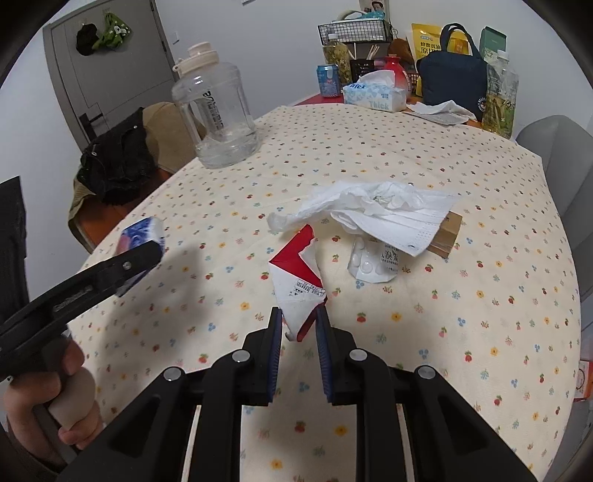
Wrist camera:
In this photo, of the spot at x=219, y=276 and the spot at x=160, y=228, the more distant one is the spot at x=219, y=276.
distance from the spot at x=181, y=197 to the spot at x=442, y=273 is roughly 36.4 cm
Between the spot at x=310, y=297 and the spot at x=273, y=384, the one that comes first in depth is the spot at x=273, y=384.
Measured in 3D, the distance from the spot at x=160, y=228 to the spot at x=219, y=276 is 7.1 cm.
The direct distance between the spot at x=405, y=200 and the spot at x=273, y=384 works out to 14.2 cm.
